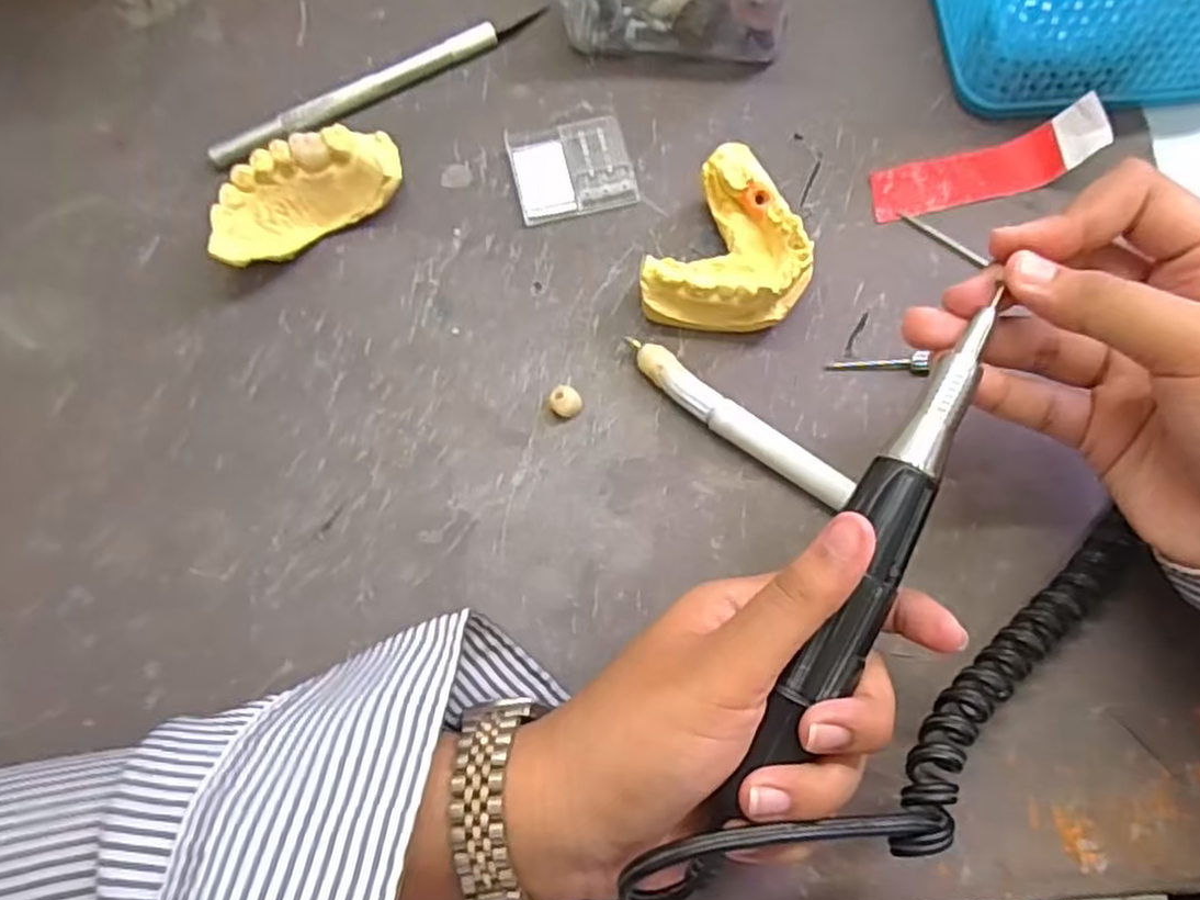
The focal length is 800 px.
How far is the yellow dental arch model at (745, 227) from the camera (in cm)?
28.6
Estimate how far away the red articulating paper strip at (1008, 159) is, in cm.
29.8
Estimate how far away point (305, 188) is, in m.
0.270
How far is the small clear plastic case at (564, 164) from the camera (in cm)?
30.0
